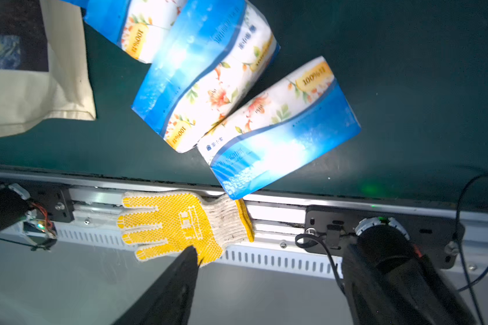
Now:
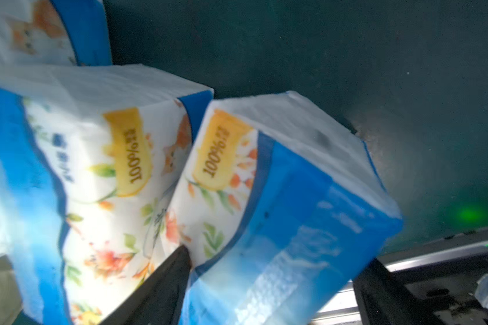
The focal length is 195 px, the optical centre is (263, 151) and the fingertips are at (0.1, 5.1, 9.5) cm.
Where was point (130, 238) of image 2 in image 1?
[235, 92]
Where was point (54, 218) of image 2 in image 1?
[209, 61]
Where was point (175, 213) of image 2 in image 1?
[269, 95]
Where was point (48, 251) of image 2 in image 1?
[185, 77]
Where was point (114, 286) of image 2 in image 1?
[213, 112]
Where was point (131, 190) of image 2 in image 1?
[253, 69]
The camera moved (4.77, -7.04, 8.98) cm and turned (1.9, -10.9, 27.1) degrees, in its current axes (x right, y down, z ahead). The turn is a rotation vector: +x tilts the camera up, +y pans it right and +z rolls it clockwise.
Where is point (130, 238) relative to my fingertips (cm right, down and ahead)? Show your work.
Match in image 1: (235, 92)
Lens distortion: small, but non-square pixels can throw off triangulation
Depth: about 8.4 cm
Right of the camera: about -5.8 cm
Down from the camera: about 3.5 cm
From the fingertips = (right, down, depth) - fingertips = (-5.8, 3.5, 8.4) - (0.1, 5.1, 9.5) = (-5.9, -1.6, -1.1) cm
If I closed now, would that point be between the fingertips? no
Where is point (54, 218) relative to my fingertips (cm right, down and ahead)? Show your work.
Match in image 1: (209, 61)
Lens distortion: small
With the camera's turn undone = (209, 61) rotated by (-1.9, 10.9, -27.1) degrees = (215, 97)
Parallax in x = 215 - 54 = 161 px
Pixels from centre = 215 - 263 = -48 px
Depth = (focal length * move right - pixels from centre * move ahead) / parallax = (195 * 4.77 - (-48) * 8.98) / 161 = (930.15 - (-431.04)) / 161 = 1361.19 / 161 = 8.5 cm
Right of the camera: about -9.2 cm
Down from the camera: about 2.7 cm
From the fingertips = (right, down, depth) - fingertips = (-9.2, 2.7, 8.5) - (0.1, 5.1, 9.5) = (-9.3, -2.4, -1.0) cm
If I closed now, would that point be between the fingertips? no
